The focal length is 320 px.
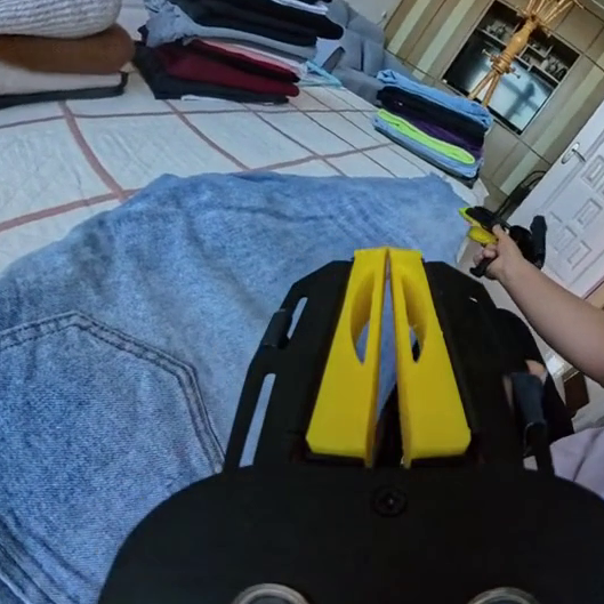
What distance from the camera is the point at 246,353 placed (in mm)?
260

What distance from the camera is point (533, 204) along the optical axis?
2159 millimetres

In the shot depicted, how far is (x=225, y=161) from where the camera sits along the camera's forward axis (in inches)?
18.66

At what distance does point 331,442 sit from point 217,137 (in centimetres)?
57.2

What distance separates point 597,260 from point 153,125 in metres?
3.080

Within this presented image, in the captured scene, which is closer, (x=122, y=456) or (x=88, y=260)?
(x=122, y=456)

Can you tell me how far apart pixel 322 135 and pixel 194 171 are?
0.439 m

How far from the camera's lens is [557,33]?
219.1 centimetres

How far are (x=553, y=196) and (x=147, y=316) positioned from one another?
2944 millimetres

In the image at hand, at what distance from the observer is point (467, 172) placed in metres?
0.963

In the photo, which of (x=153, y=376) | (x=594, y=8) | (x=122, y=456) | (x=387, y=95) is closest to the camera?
(x=122, y=456)

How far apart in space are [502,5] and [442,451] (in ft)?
16.755

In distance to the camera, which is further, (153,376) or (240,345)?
(240,345)

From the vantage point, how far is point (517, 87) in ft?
9.560

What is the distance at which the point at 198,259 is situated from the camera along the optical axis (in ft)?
0.985

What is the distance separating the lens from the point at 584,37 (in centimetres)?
198.5

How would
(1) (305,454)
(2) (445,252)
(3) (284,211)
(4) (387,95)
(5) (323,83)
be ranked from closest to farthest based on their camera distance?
(1) (305,454) < (3) (284,211) < (2) (445,252) < (4) (387,95) < (5) (323,83)

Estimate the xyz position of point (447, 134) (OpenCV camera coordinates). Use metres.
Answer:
(0.484, -0.576, 0.922)

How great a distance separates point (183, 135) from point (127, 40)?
216mm

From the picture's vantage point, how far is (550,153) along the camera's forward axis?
2.983 m

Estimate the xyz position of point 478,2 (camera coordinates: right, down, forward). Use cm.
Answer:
(210.5, -389.4, 252.2)

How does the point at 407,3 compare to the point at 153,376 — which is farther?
the point at 407,3

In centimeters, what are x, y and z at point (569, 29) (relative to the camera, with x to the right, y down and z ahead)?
(321.1, -342.4, 206.4)
